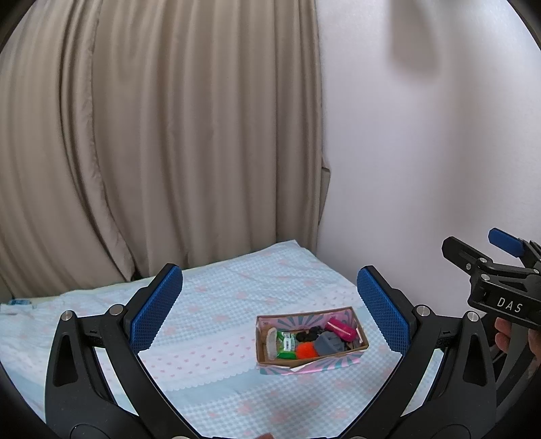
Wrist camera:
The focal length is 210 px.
Could you check which is nearer to the camera, the light-blue checked cloth near 216,304 or the spot at pixel 310,344?
Answer: The spot at pixel 310,344.
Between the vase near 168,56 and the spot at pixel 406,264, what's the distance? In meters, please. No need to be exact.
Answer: There isn't a vase in this view.
